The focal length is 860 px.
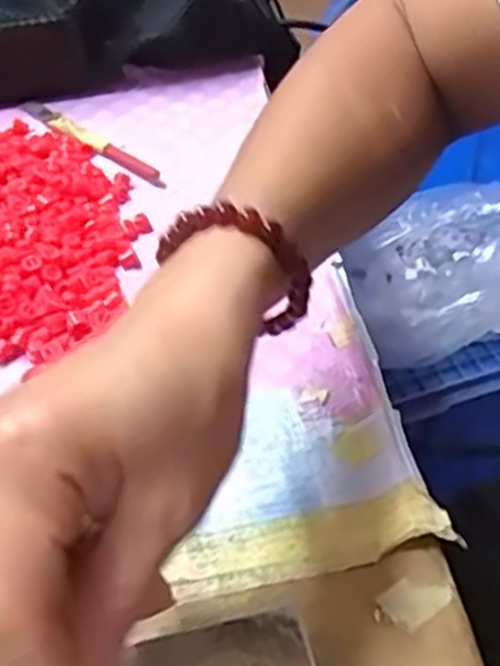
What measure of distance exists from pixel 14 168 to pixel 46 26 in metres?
0.11

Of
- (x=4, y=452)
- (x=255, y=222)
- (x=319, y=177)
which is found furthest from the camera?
(x=319, y=177)

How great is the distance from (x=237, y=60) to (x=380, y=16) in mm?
240

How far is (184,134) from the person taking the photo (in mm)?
525

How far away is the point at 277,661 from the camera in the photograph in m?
0.28

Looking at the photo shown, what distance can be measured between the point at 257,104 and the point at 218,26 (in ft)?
0.19

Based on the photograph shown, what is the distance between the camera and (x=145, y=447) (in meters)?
0.22

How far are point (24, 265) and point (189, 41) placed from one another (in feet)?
0.71

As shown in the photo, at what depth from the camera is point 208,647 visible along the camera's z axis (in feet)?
0.95

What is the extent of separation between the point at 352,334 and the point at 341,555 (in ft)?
0.35

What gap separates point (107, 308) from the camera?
0.41m

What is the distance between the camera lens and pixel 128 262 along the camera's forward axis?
44.3cm

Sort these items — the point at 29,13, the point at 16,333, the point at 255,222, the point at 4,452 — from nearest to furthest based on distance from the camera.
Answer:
the point at 4,452
the point at 255,222
the point at 16,333
the point at 29,13

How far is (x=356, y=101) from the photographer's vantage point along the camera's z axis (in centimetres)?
32.5

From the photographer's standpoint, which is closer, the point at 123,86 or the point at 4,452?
the point at 4,452

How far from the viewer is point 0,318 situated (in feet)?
1.34

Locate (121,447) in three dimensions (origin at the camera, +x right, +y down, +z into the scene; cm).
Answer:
(-3.0, 2.7, 21.5)

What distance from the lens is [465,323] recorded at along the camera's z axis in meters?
0.86

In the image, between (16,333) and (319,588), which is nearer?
(319,588)

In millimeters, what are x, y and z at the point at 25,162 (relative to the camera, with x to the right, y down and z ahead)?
(-123, -94, 482)

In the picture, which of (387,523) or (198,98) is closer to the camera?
(387,523)

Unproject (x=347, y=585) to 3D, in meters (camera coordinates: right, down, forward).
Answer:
(0.036, 0.092, 0.323)

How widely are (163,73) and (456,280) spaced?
1.523ft
